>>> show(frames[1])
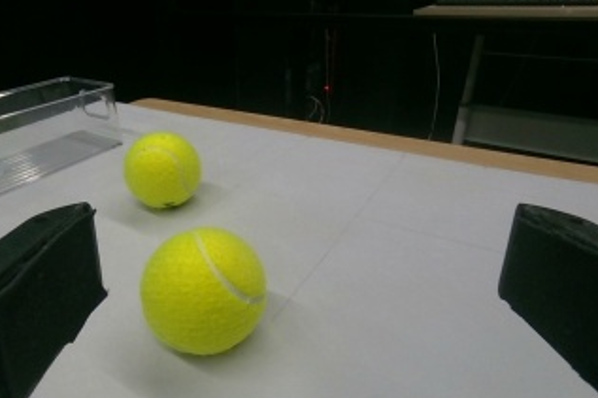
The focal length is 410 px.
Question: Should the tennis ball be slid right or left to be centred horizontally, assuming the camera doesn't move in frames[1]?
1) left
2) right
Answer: 2) right

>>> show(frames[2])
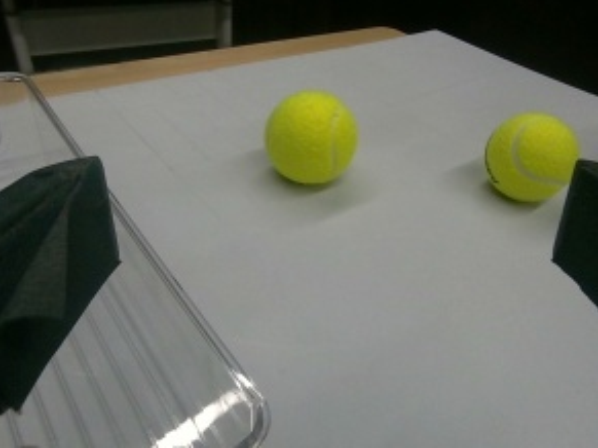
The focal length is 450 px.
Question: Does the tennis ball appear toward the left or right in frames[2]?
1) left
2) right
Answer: 2) right

